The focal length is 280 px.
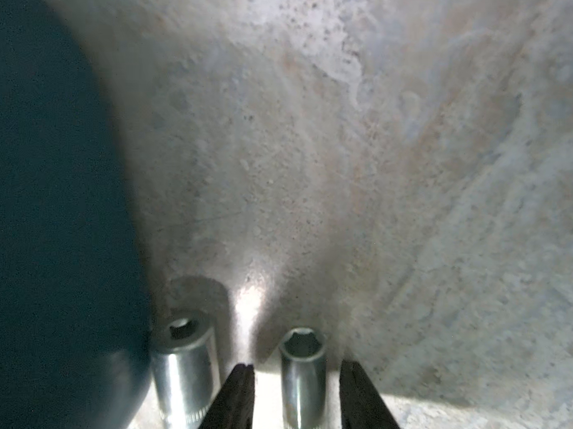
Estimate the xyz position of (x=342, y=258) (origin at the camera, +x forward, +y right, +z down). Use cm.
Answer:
(8.4, 1.7, 1.2)

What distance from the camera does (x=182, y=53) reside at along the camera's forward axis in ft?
0.25

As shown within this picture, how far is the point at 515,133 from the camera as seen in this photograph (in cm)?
6.9

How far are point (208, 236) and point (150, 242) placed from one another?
0.066 ft

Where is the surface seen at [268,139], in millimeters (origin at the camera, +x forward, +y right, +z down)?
(78, -5, -19)

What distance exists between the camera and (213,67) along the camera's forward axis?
75 millimetres

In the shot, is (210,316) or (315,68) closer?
(315,68)

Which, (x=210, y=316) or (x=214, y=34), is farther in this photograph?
(x=210, y=316)

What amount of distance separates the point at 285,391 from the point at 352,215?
0.06 meters

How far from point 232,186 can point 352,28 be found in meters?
0.05

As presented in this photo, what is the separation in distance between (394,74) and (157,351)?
9.6cm

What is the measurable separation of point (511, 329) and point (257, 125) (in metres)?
0.09

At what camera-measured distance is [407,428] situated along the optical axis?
9.6cm

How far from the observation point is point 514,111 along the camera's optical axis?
0.07 m

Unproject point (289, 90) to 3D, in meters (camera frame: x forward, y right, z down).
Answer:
(0.074, 0.001, -0.030)

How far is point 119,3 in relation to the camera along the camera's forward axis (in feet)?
0.24

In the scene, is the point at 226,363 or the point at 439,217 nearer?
the point at 439,217

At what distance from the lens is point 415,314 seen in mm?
85

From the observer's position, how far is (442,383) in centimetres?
9.0

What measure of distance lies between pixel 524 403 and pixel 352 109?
0.335ft

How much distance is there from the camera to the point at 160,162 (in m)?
0.08
